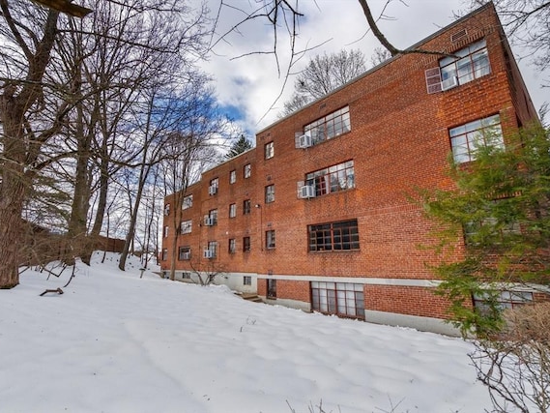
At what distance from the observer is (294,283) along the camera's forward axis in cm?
1411

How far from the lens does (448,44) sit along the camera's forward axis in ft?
33.5

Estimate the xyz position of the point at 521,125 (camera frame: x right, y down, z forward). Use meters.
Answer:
(8.14, -2.69, 9.61)

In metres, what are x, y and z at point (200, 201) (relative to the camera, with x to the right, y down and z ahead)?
(-6.89, -0.44, 25.54)

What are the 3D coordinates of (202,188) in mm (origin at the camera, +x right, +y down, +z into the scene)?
(-6638, -1666, 25249)

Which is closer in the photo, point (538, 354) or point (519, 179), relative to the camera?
point (538, 354)

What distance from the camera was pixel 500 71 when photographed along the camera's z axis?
29.4ft

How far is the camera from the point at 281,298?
14634 mm

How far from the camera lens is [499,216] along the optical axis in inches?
253

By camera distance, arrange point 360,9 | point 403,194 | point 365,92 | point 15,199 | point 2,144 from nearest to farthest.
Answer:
point 360,9
point 2,144
point 15,199
point 403,194
point 365,92

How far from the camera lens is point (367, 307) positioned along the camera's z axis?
1110 centimetres

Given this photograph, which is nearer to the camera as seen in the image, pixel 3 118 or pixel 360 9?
pixel 360 9

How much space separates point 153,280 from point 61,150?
1186 centimetres

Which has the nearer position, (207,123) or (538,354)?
(538,354)

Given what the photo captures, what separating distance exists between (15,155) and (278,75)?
6.15 metres

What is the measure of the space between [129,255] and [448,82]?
39.1 meters

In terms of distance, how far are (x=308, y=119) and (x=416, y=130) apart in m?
5.80

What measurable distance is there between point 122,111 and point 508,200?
8392mm

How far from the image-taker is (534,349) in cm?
240

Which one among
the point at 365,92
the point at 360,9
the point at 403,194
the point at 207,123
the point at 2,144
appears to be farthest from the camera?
the point at 207,123

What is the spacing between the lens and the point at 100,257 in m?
28.5

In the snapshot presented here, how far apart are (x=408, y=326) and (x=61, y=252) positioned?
42.9ft

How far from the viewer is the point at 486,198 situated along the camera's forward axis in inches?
273
